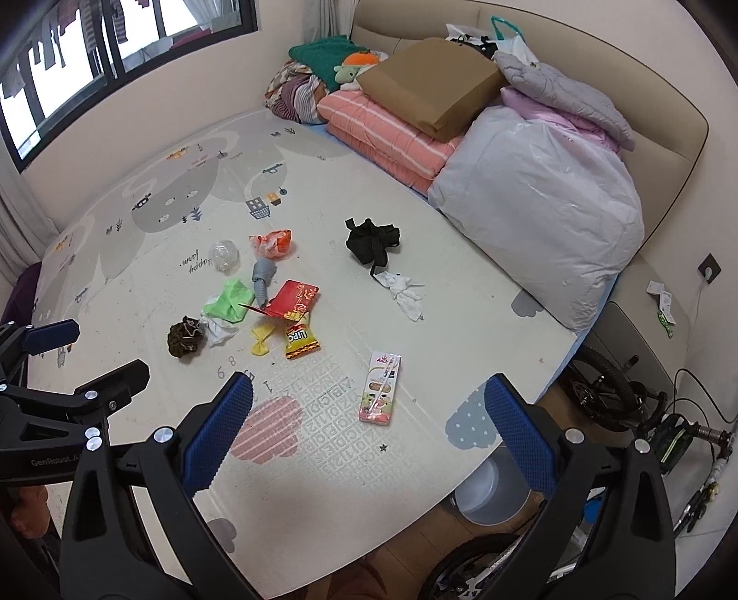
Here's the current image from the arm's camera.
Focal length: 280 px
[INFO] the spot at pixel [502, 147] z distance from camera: 48 centimeters
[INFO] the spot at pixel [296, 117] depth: 105 centimeters
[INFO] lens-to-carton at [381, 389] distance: 45 centimeters
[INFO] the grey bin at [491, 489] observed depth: 72 centimeters
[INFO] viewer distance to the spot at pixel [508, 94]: 49 centimeters
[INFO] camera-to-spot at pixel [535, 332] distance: 54 centimeters
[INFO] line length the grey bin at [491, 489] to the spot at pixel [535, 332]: 59 centimeters
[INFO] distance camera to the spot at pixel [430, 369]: 50 centimeters
